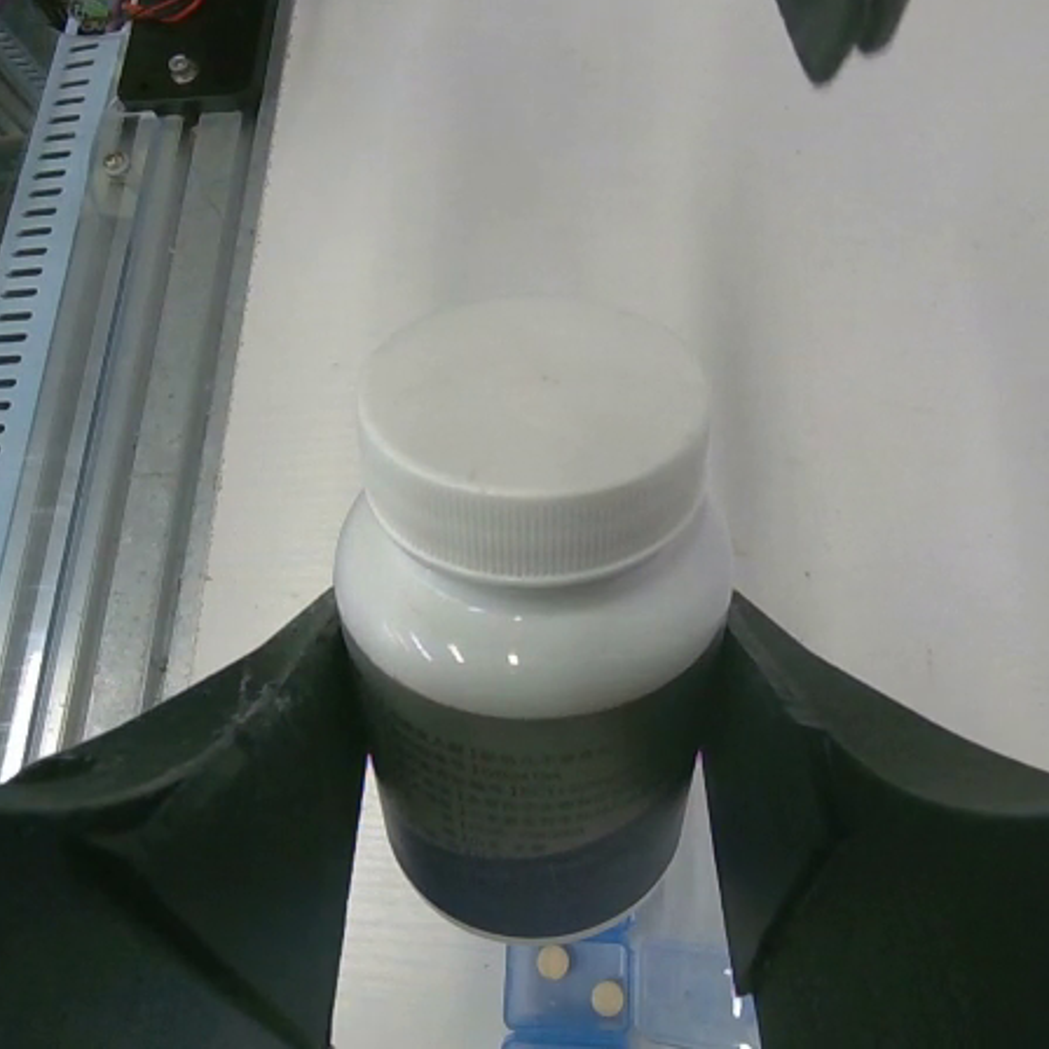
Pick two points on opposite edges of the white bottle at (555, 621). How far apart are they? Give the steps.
True size ~ 4.6 cm
Opposite edges: (343, 621), (722, 621)
Size in pixels = 722 - 343 = 379 px
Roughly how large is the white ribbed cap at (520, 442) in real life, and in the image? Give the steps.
True size ~ 3.6 cm
Opposite edges: (361, 442), (705, 442)
Size in pixels = 705 - 361 = 344 px
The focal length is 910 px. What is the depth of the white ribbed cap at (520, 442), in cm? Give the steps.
Distance = focal length * true size / size in pixels = 910 * 3.6 / 344 = 9.5 cm
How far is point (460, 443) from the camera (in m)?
0.094
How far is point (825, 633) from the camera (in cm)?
31.9
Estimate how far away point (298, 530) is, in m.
0.353
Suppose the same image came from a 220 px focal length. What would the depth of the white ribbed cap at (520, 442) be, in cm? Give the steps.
Distance = focal length * true size / size in pixels = 220 * 3.6 / 344 = 2.3 cm
